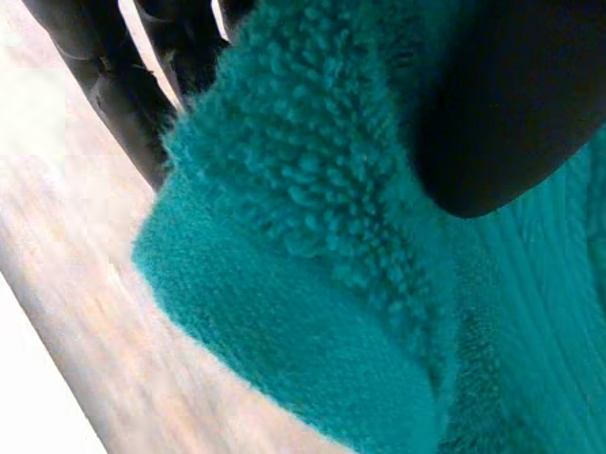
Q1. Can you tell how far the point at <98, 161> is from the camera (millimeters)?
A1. It's about 613 millimeters away.

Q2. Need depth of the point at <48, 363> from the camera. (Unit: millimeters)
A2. Somewhere near 580 millimeters.

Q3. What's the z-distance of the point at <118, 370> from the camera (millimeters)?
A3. Its depth is about 579 millimeters.

